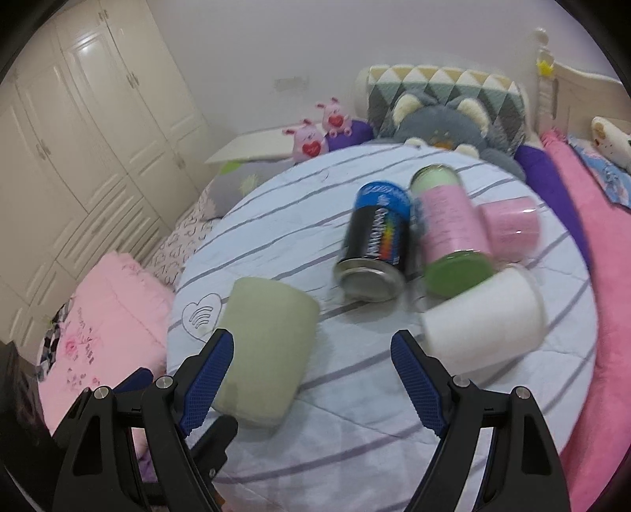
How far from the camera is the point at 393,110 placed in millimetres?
745

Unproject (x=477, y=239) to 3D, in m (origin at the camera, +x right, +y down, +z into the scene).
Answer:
(0.132, -0.024, 0.160)

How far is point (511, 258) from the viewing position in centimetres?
18.6

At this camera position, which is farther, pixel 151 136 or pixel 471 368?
pixel 151 136

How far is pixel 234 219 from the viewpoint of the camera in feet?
1.225

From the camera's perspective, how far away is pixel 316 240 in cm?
29.3

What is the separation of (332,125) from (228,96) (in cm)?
108.7

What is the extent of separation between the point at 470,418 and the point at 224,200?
1.260 metres

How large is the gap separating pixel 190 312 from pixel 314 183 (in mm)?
266

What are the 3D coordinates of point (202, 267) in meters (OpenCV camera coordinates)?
(-0.157, -0.003, 0.325)

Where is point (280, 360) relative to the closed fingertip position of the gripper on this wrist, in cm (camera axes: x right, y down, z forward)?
(-2.2, 2.6, 3.0)

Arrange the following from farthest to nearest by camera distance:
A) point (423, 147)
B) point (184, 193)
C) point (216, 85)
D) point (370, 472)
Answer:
point (184, 193) → point (216, 85) → point (423, 147) → point (370, 472)

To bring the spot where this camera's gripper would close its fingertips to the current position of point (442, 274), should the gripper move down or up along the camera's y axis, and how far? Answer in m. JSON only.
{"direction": "up", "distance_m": 0.033}

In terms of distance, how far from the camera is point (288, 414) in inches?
6.94

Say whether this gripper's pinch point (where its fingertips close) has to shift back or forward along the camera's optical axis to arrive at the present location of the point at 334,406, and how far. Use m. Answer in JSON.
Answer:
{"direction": "forward", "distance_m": 0.043}

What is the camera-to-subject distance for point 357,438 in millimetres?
150

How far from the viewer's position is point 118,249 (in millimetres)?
1322

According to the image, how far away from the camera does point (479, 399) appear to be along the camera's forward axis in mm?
60

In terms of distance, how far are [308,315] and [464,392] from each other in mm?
127

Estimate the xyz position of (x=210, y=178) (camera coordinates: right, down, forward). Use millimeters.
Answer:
(-861, -773, 1838)

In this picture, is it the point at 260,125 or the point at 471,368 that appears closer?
the point at 471,368

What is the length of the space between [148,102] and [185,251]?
1.239 m

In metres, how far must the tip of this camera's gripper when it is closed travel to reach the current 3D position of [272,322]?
0.046

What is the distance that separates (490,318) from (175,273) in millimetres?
1206

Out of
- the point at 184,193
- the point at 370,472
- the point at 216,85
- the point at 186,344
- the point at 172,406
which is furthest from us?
the point at 184,193

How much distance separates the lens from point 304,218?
0.326 m
